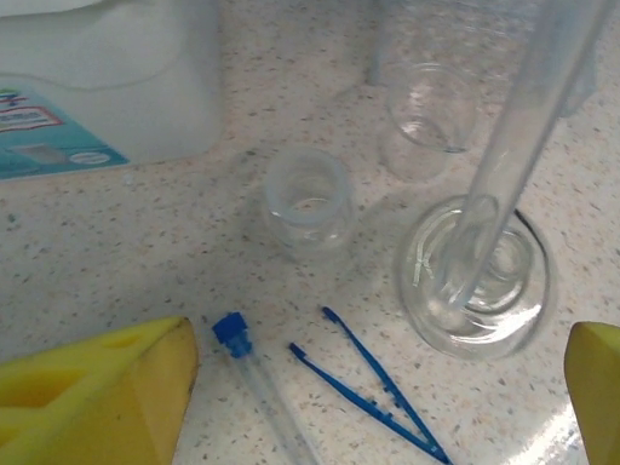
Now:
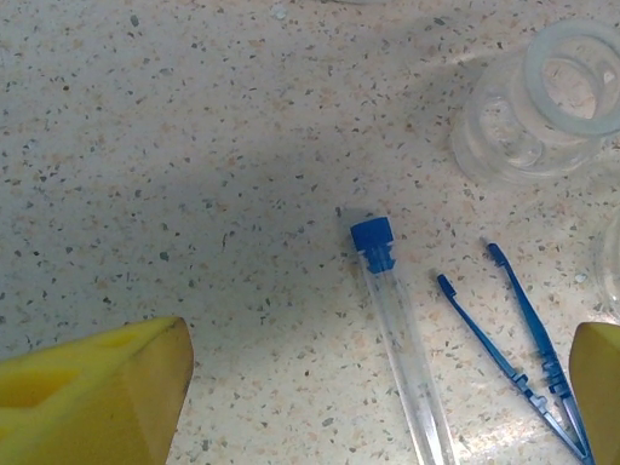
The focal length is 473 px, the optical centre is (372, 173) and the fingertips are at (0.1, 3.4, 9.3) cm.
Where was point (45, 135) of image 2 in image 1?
out of view
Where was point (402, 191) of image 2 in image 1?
[250, 288]
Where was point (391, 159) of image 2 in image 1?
[236, 266]
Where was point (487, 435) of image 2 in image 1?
[359, 458]
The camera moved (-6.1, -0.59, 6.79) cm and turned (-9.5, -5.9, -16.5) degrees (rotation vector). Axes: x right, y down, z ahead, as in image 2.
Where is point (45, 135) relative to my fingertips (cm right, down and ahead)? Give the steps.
In image 1: out of view, so can't triangulate
Depth: about 19.8 cm
Right of the camera: about -13.9 cm
Down from the camera: about -1.6 cm
From the fingertips = (right, down, depth) - fingertips = (-13.9, -1.6, 19.8) - (0.1, 3.4, 9.3) = (-14.0, -5.0, 10.5) cm
Would the fingertips close on that exact spot? no
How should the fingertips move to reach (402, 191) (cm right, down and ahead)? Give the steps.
In image 1: (250, 288)
Lens distortion: small
With the camera's turn undone = (250, 288) rotated by (9.5, 5.9, 16.5) degrees = (287, 176)
Disparity in x = 287 - 402 = -115 px
Pixels from centre = 287 - 372 = -85 px
Depth = (focal length * move right - pixels from centre * move ahead) / disparity = (473 * (-6.1) - (-85) * 6.79) / (-115) = (-2885.3 - (-577.15)) / (-115) = -2308.15 / (-115) = 20.1 cm
Right of the camera = (x - centre x) * depth / focal length = (402 - 372) * 20.1 / 473 = 1.3 cm
Down from the camera = (y - centre y) * depth / focal length = (191 - 173) * 20.1 / 473 = 0.8 cm
From the fingertips = (right, down, depth) - fingertips = (1.3, 0.8, 20.1) - (0.1, 3.4, 9.3) = (1.2, -2.6, 10.8) cm
Would the fingertips close on that exact spot? no
